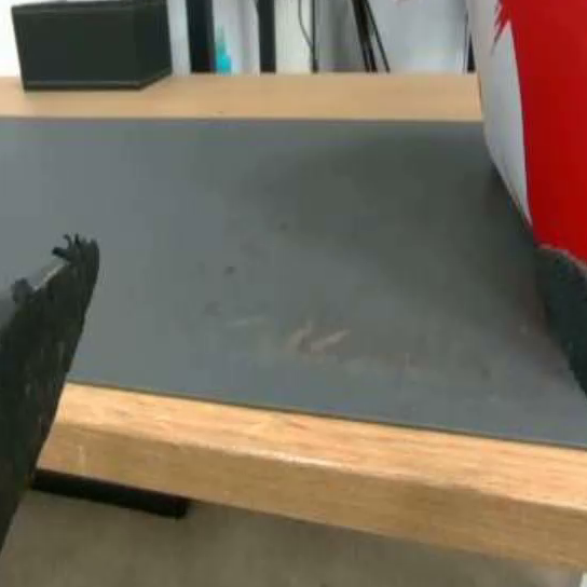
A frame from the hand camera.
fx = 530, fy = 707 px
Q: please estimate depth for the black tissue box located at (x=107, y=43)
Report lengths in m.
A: Around 0.762 metres.
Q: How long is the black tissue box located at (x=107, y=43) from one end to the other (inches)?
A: Around 8.9 inches.
